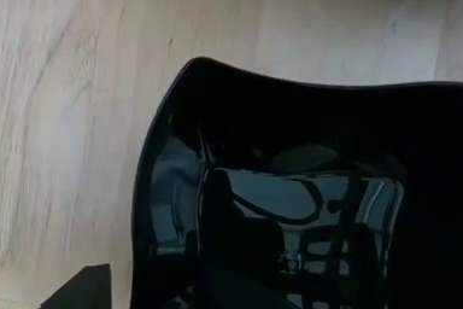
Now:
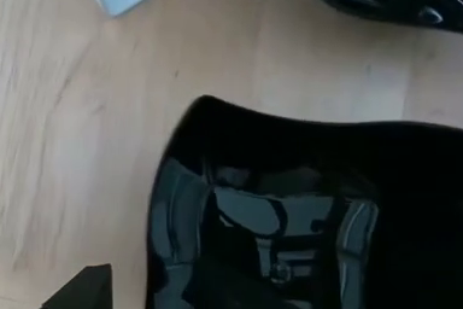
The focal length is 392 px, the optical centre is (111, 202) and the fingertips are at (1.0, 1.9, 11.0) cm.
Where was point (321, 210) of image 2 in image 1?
[336, 190]
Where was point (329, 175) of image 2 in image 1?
[345, 150]
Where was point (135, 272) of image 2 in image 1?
[126, 266]
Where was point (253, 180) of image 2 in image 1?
[260, 158]
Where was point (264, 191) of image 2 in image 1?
[272, 169]
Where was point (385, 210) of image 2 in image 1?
[411, 190]
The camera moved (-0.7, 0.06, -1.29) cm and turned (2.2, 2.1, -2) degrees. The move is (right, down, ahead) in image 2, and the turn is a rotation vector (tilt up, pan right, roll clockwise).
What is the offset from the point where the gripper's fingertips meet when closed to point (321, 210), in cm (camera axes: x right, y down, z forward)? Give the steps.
In image 1: (336, 190)
Lens distortion: small
Without the rotation = (336, 190) rotated by (-2.2, -2.1, 2) degrees = (317, 213)
Parallax in x = 317 - 321 = -4 px, too small to triangulate
Depth by eye: about 11.8 cm
Right of the camera = (x - centre x) * depth / focal length = (321 - 111) * 11.8 / 392 = 6.3 cm
Down from the camera = (y - centre y) * depth / focal length = (210 - 202) * 11.8 / 392 = 0.2 cm
From the fingertips = (right, down, depth) - fingertips = (6.3, 0.2, 11.8) - (1.0, 1.9, 11.0) = (5.3, -1.7, 0.8) cm
If I closed now, would that point be between the fingertips? no
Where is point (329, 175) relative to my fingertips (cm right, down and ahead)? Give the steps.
In image 1: (345, 150)
Lens distortion: small
Without the rotation = (345, 150) rotated by (-2.2, -2.1, 2) degrees = (326, 174)
Parallax in x = 326 - 329 = -3 px, too small to triangulate
Depth by eye: about 11.7 cm
Right of the camera = (x - centre x) * depth / focal length = (329 - 111) * 11.7 / 392 = 6.5 cm
Down from the camera = (y - centre y) * depth / focal length = (175 - 202) * 11.7 / 392 = -0.8 cm
From the fingertips = (right, down, depth) - fingertips = (6.5, -0.8, 11.7) - (1.0, 1.9, 11.0) = (5.5, -2.7, 0.7) cm
If I closed now, would that point be between the fingertips? no
